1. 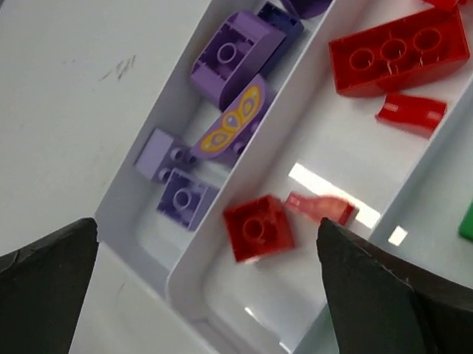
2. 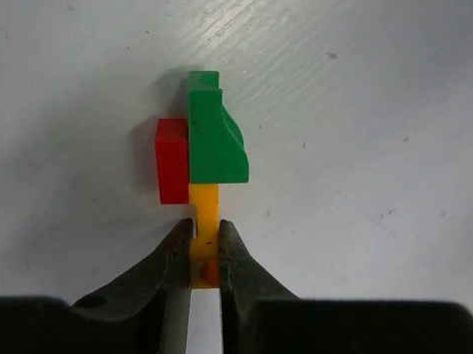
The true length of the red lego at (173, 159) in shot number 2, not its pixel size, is 3 centimeters.
